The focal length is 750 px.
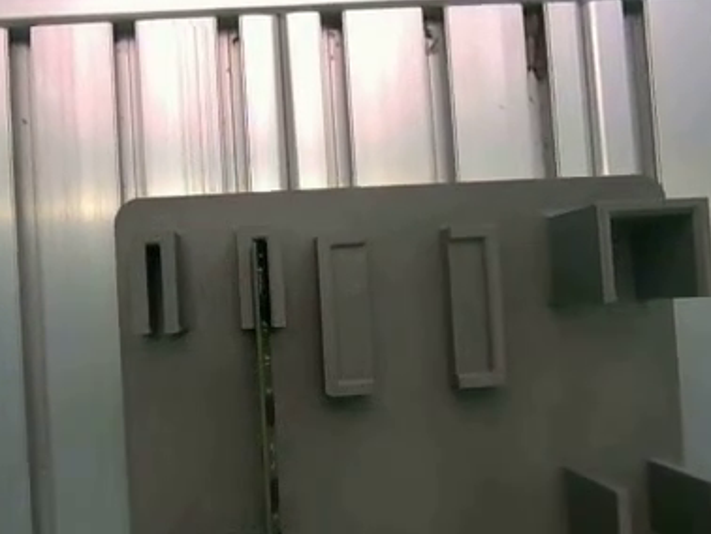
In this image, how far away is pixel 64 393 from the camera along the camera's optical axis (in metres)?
0.27

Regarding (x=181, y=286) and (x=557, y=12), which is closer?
(x=181, y=286)

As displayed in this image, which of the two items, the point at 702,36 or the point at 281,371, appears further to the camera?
the point at 702,36

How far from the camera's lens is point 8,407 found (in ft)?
0.86

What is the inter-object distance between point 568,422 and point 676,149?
0.378 ft

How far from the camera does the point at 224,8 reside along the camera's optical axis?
0.28 m

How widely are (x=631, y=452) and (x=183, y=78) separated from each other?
0.22 meters

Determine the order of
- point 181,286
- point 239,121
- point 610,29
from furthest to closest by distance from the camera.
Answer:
point 610,29
point 239,121
point 181,286

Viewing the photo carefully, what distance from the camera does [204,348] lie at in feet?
0.88

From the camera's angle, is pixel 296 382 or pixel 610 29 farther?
pixel 610 29

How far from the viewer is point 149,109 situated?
10.89 inches

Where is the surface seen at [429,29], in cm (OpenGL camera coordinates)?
(2.9, 9.4, -30.0)

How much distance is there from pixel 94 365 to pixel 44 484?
4.8 centimetres

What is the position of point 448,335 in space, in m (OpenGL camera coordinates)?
(0.033, -0.025, -0.279)

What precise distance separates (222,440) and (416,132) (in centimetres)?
13.7

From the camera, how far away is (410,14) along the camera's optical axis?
293 mm

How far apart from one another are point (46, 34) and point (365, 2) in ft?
0.40

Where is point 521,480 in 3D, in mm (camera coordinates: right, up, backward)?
(61, -79, -282)

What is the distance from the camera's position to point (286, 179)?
11.14 inches

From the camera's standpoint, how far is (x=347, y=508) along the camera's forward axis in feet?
0.89

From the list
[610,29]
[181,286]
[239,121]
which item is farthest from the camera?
[610,29]

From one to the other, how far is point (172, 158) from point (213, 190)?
0.066 ft

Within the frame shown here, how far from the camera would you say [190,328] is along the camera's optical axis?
0.876 feet
